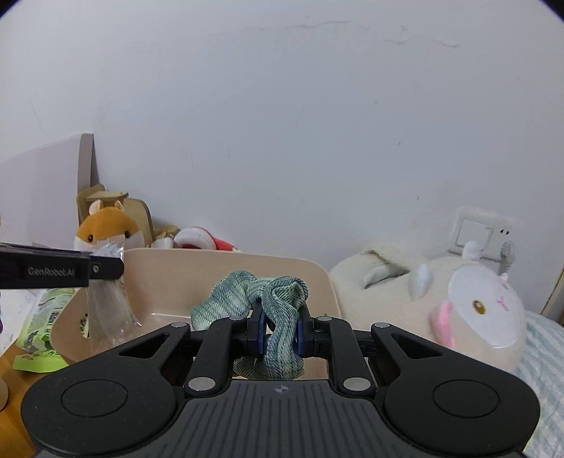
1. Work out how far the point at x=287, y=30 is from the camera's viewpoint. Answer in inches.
12.5 in.
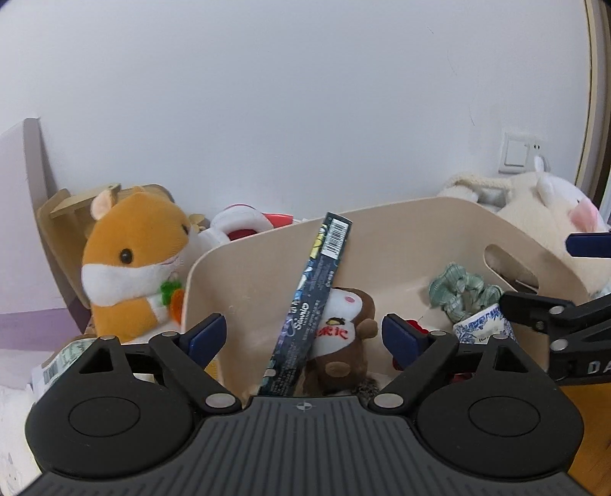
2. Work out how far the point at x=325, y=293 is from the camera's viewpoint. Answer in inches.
8.3 in.
